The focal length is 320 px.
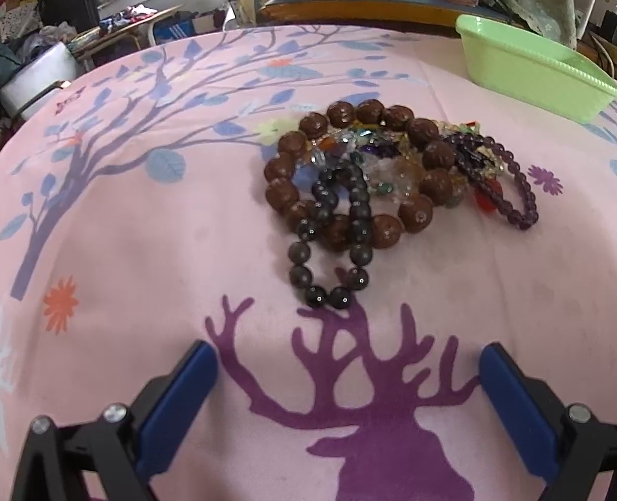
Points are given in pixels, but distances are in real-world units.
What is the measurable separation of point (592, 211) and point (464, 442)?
0.161m

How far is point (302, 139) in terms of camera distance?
0.160 meters

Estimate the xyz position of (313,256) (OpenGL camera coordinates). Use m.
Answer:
(0.002, -0.002, -0.135)

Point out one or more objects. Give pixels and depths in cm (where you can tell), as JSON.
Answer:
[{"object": "bracelets", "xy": [373, 180]}, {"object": "cloth", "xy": [137, 267], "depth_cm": 14.1}]

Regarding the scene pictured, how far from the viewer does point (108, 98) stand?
0.295 m

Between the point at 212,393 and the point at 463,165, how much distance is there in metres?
0.150

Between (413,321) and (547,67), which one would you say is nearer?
(413,321)

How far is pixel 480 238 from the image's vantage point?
131 millimetres

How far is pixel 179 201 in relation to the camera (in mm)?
164

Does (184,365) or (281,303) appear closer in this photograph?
(184,365)

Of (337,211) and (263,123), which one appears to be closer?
(337,211)

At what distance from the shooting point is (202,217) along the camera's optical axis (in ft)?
0.508

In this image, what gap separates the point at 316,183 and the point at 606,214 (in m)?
0.185

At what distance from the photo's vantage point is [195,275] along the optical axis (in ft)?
0.443

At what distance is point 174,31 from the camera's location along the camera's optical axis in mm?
1413

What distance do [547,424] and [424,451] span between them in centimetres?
4.6

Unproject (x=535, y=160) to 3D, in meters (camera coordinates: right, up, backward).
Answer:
(0.148, 0.063, -0.163)

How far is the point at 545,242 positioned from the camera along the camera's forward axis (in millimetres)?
126
